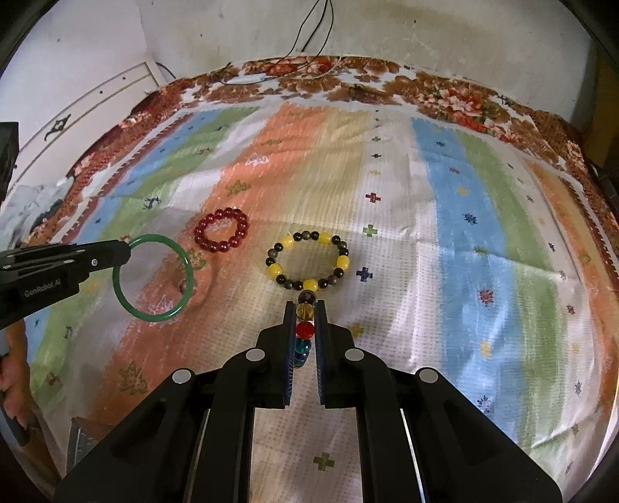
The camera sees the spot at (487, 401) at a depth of 140 mm.
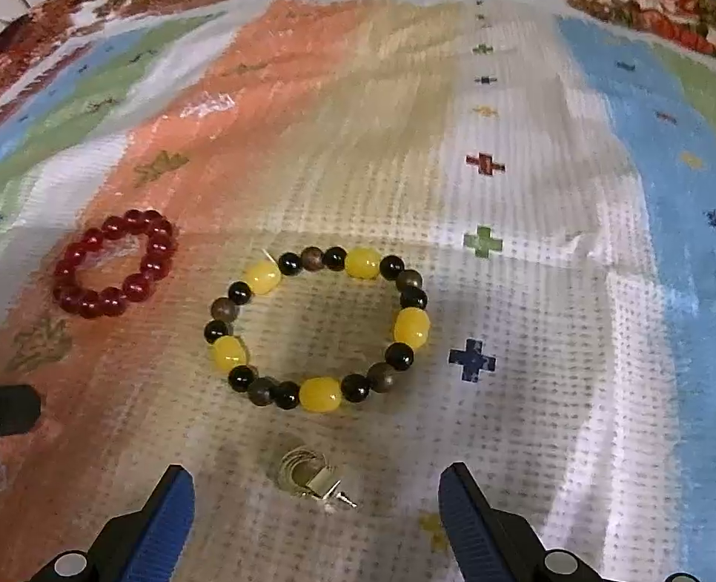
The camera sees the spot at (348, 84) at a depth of 300 mm.
